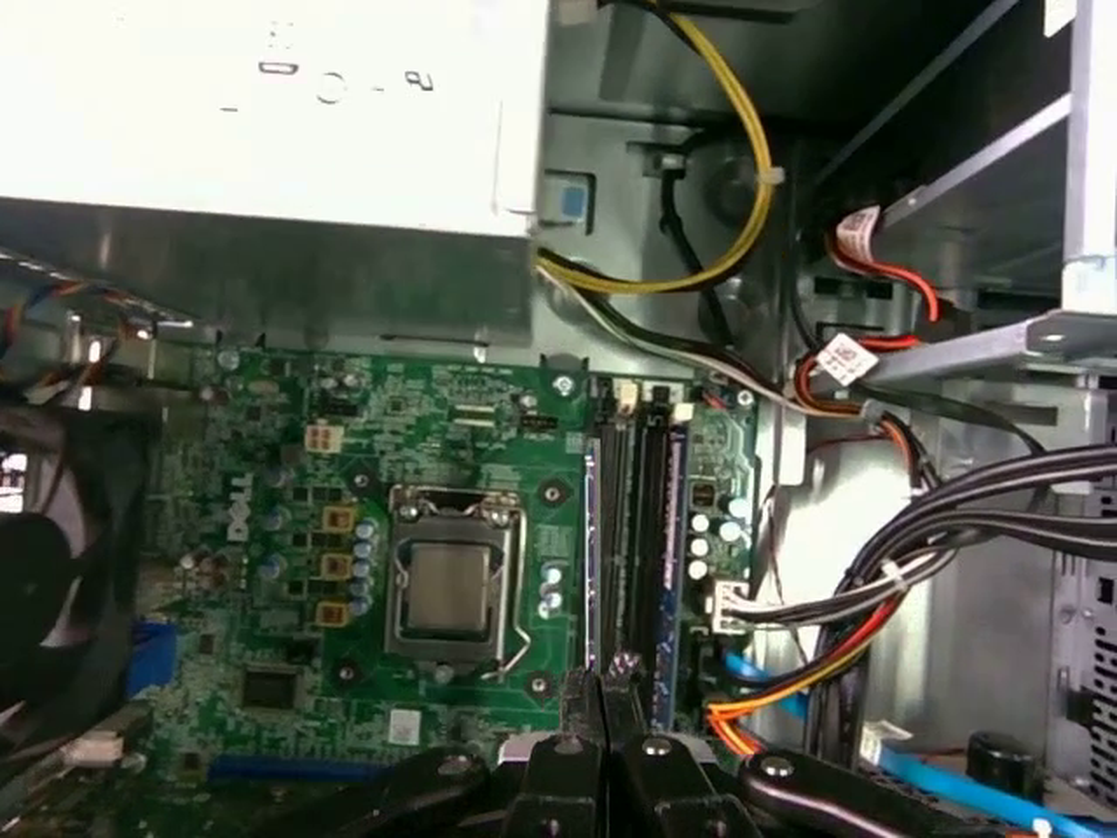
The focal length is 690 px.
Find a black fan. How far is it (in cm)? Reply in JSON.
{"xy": [72, 545], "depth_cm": 19.9}
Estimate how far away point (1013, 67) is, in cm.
16.4
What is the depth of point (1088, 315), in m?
0.136
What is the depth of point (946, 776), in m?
0.241
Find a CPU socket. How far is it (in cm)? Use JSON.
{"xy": [456, 540], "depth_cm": 26.6}
